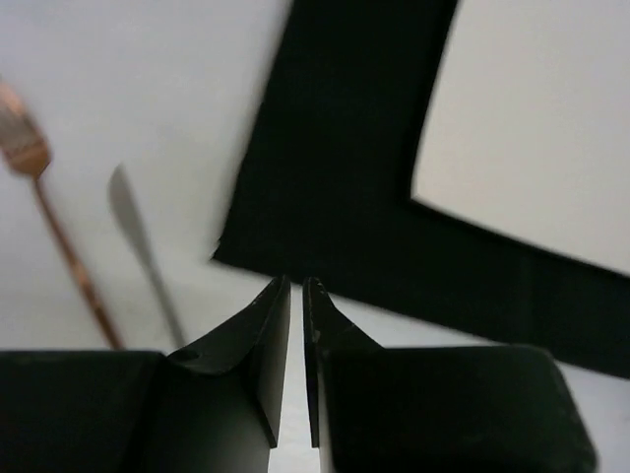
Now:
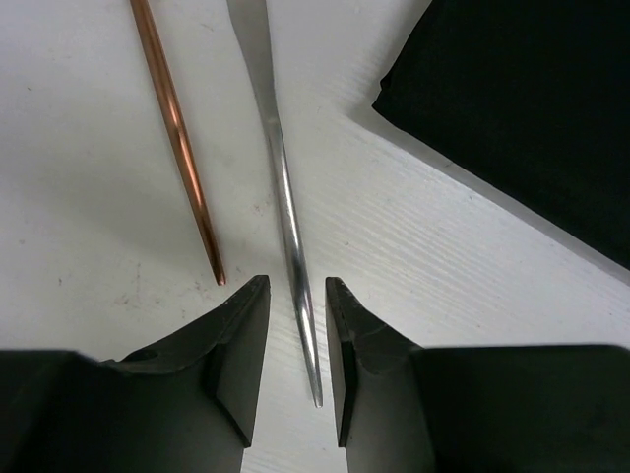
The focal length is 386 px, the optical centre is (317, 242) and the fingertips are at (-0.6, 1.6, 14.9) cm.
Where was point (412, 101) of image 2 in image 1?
[243, 246]
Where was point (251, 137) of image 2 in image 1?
[145, 286]
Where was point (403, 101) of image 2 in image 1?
[236, 247]
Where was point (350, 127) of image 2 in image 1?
[206, 270]
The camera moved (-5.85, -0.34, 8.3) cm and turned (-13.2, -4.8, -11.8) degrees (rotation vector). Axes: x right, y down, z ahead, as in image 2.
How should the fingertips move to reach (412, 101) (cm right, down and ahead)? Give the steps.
In image 1: (243, 246)
Lens distortion: small
Corrected for the turn = (243, 246) rotated by (13.2, 4.8, 11.8) degrees = (284, 144)
Shift in x = 284 - 412 = -128 px
Pixels from centre = 284 - 317 = -33 px
Depth = (focal length * move right - pixels from centre * move ahead) / shift = (386 * (-5.85) - (-33) * 8.3) / (-128) = (-2258.1 - (-273.9)) / (-128) = -1984.2 / (-128) = 15.5 cm
Right of the camera = (x - centre x) * depth / focal length = (412 - 317) * 15.5 / 386 = 3.8 cm
Down from the camera = (y - centre y) * depth / focal length = (101 - 242) * 15.5 / 386 = -5.7 cm
From the fingertips = (right, down, depth) - fingertips = (3.8, -5.7, 15.5) - (-0.6, 1.6, 14.9) = (4.4, -7.3, 0.6) cm
Would the fingertips close on that exact spot? no
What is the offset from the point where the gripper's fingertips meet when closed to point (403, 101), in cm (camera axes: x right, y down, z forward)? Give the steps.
In image 1: (236, 247)
Lens distortion: small
Corrected for the turn = (236, 247) rotated by (13.2, 4.8, 11.8) degrees = (277, 144)
Shift in x = 277 - 403 = -126 px
Pixels from centre = 277 - 317 = -40 px
Depth = (focal length * move right - pixels from centre * move ahead) / shift = (386 * (-5.85) - (-40) * 8.3) / (-126) = (-2258.1 - (-332)) / (-126) = -1926.1 / (-126) = 15.3 cm
Right of the camera = (x - centre x) * depth / focal length = (403 - 317) * 15.3 / 386 = 3.4 cm
Down from the camera = (y - centre y) * depth / focal length = (101 - 242) * 15.3 / 386 = -5.6 cm
From the fingertips = (right, down, depth) - fingertips = (3.4, -5.6, 15.3) - (-0.6, 1.6, 14.9) = (4.0, -7.2, 0.4) cm
Would the fingertips close on that exact spot? no
